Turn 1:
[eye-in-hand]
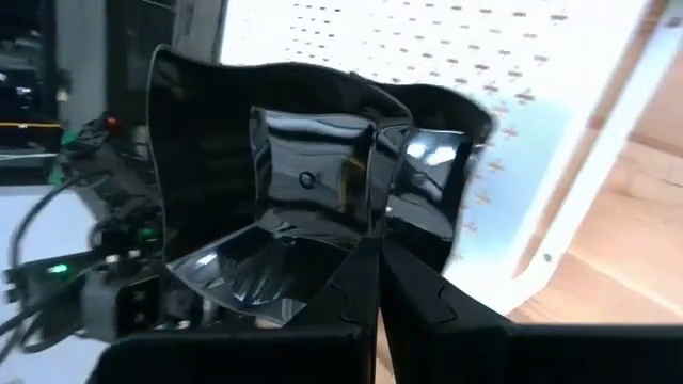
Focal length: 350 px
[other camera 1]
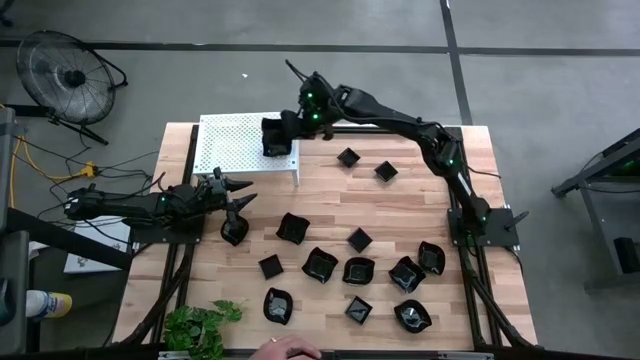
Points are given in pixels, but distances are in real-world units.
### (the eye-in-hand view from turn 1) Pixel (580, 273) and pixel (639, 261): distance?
~0.037 metres

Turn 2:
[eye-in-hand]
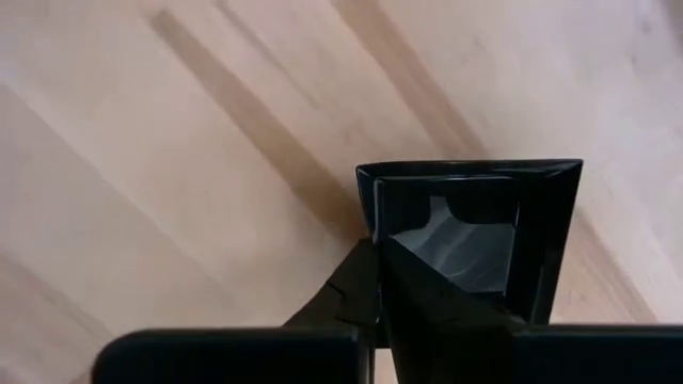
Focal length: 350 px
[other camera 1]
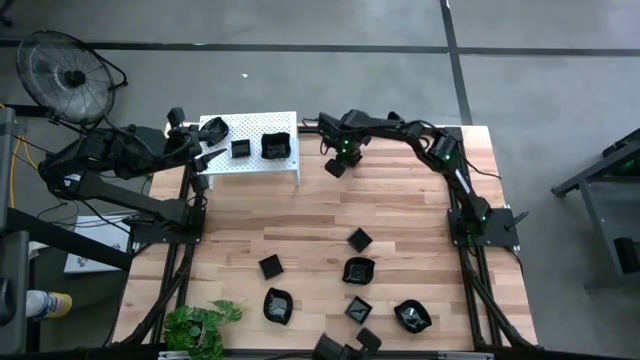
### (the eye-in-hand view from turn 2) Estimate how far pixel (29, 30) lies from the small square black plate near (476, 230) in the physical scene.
~0.141 metres

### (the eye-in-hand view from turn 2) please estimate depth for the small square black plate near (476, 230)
~0.110 metres

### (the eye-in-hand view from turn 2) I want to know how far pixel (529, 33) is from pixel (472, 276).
~0.076 metres

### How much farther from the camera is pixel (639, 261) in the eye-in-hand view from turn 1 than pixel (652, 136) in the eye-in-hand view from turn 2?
0.121 metres

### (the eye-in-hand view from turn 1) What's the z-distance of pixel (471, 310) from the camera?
~0.062 metres

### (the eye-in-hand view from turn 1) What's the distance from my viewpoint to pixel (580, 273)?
~0.252 metres

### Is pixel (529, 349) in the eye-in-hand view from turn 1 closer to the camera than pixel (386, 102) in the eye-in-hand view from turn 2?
yes

